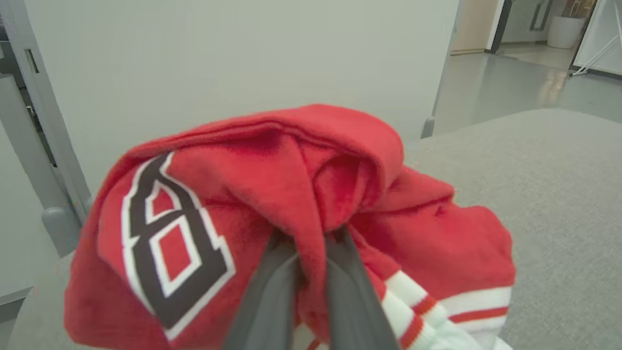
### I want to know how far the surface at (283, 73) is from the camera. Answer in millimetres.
650 millimetres

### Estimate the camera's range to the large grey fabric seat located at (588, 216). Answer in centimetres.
35.7 centimetres

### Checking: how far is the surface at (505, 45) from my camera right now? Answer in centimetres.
372.1 centimetres

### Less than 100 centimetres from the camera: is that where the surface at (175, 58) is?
Yes

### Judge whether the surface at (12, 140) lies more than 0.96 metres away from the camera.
No

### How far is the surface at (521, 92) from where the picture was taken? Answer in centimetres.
233.4 centimetres

